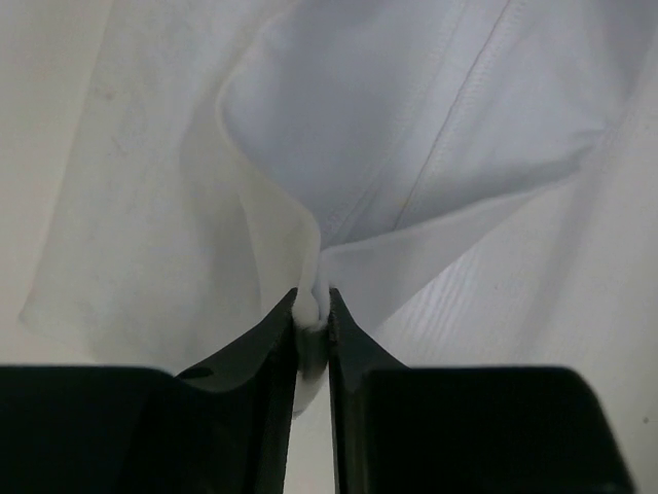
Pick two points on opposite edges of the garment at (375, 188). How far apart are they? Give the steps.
Real span ≈ 26.0 cm
Endpoints: (63, 187), (590, 189)
Span in the image = √((590 - 63)² + (189 - 187)²) = 527 px
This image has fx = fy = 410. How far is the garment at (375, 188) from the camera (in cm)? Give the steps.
Distance = focal length · real span / span in the image = 410 · 26.0 / 527 = 20.2 cm
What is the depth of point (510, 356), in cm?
21.9
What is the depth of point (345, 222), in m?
0.199
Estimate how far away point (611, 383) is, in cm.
22.8
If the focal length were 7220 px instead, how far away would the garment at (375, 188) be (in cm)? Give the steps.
Distance = focal length · real span / span in the image = 7220 · 26.0 / 527 = 356.2 cm
